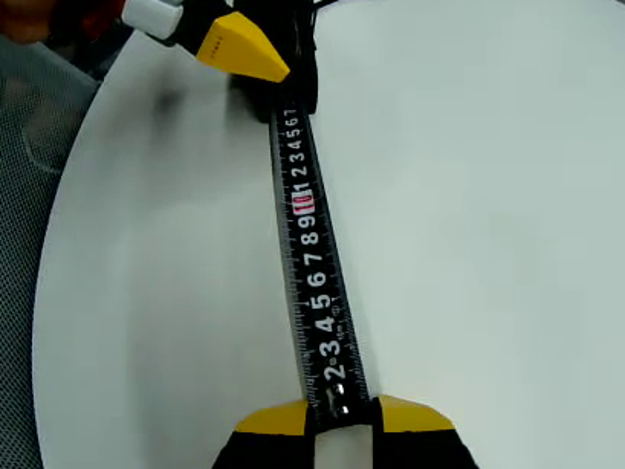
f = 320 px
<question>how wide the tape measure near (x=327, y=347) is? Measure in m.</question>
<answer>0.023</answer>
